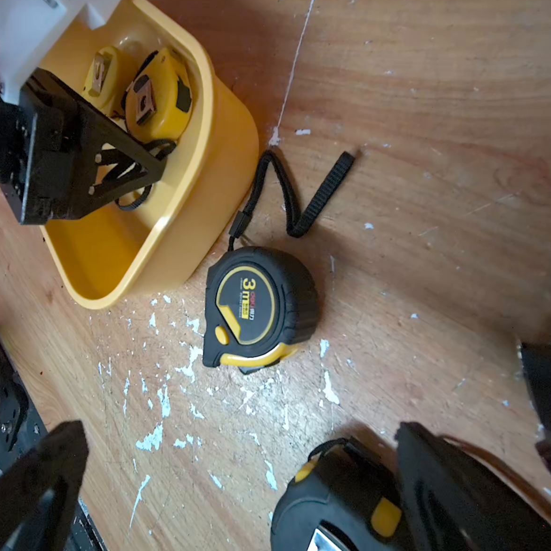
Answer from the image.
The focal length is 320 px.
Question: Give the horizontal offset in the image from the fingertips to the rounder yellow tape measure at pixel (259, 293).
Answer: Right: 0.6cm

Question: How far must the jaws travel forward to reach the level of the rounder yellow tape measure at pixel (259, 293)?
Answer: 7.6cm

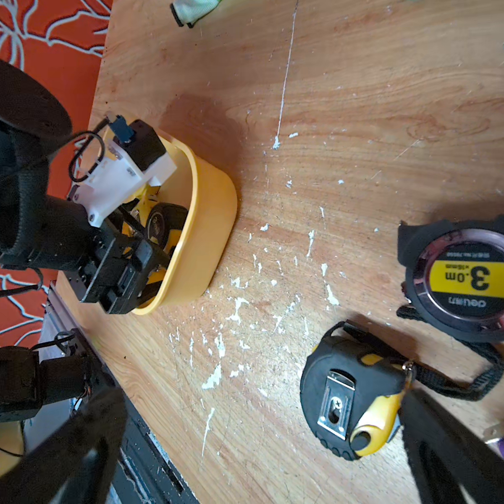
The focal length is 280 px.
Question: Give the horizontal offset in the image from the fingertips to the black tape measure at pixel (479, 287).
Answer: Right: 10.0cm

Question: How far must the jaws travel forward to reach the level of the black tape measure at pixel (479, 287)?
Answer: 5.0cm

